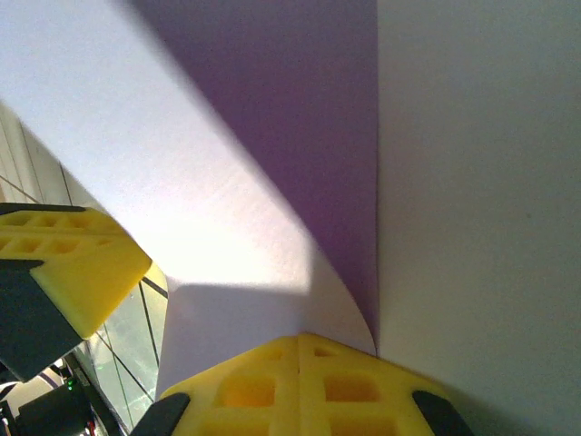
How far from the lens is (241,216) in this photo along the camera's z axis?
93mm

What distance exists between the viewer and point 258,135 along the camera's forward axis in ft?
0.26

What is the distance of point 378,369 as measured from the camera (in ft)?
0.23

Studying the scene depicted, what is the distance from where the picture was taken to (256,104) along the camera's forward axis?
0.253ft

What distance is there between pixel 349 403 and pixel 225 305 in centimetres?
6.4

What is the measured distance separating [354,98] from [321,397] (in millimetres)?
52

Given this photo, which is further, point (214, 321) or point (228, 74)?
point (214, 321)

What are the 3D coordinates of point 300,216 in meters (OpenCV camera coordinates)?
(0.002, -0.001, 0.079)

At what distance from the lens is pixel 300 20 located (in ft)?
0.21

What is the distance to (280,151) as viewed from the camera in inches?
3.03

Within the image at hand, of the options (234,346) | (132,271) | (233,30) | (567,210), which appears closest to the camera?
(567,210)

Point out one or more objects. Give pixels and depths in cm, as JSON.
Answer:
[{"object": "sheet", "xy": [272, 109], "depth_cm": 7.5}]

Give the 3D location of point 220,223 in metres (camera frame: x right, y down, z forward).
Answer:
(-0.020, 0.001, 0.101)

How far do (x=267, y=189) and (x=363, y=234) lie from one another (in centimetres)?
2.6

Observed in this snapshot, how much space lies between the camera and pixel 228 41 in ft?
0.25

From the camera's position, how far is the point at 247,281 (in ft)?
0.34

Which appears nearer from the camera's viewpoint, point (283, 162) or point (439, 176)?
point (439, 176)

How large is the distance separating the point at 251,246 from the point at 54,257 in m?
0.08
